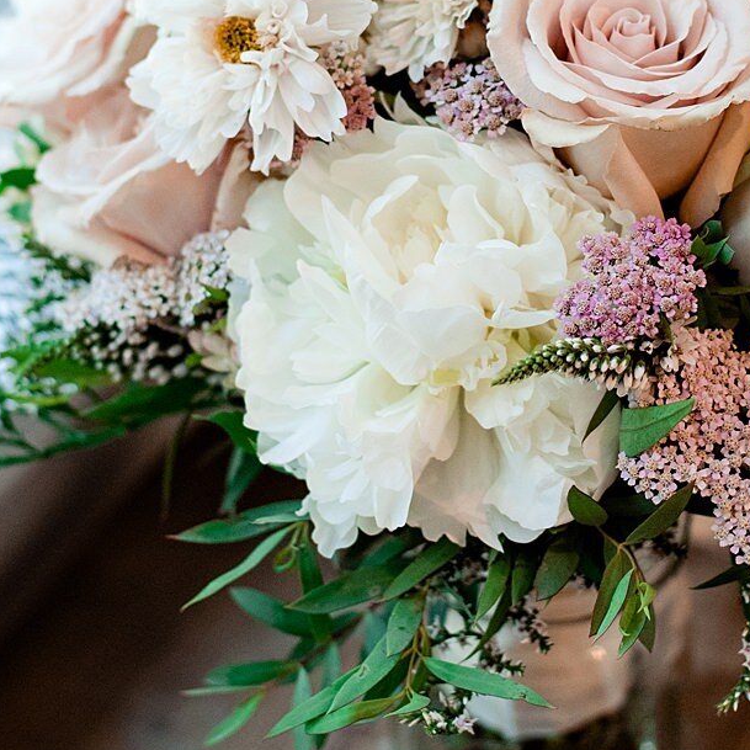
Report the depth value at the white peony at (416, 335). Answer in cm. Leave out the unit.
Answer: 84.2
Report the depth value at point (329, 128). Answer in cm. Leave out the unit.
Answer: 87.9
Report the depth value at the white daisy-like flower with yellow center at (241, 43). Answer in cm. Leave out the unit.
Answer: 88.8
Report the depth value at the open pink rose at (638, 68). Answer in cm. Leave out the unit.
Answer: 84.8
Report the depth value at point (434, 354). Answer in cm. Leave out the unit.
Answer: 84.6
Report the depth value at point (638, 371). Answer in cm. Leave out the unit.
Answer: 83.3
